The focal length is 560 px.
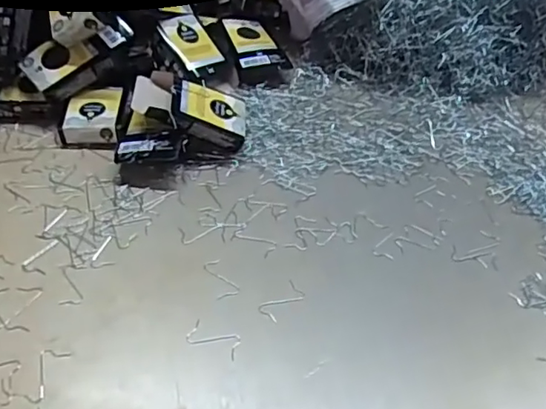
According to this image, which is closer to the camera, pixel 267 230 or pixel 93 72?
pixel 267 230

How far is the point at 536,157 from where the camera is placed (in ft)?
1.73

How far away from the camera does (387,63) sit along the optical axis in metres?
0.58

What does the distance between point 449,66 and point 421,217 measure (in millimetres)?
198

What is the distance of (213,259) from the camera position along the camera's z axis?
41.9 cm

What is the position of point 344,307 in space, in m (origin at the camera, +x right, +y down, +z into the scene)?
(0.051, 0.073, 0.397)

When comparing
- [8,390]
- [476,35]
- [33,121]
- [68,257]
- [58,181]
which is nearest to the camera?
[8,390]

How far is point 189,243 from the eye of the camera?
428mm

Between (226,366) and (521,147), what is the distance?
357mm

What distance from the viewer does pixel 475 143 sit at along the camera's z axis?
0.53 m

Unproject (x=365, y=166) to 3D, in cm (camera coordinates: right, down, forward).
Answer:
(8.3, -3.5, 50.5)

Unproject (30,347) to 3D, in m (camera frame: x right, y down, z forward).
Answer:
(-0.156, 0.092, 0.359)

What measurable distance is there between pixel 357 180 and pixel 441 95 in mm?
158

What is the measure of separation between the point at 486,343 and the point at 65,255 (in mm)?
306

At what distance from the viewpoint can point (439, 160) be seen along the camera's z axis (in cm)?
51.4

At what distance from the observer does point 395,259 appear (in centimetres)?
43.1

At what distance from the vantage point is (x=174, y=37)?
0.54 metres

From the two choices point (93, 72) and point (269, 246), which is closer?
point (269, 246)

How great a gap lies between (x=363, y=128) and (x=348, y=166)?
0.06 meters

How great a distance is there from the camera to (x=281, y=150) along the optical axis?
0.51m

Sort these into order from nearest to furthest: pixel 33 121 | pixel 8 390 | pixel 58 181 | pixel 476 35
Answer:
1. pixel 8 390
2. pixel 58 181
3. pixel 33 121
4. pixel 476 35

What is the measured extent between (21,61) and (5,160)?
9.5 cm
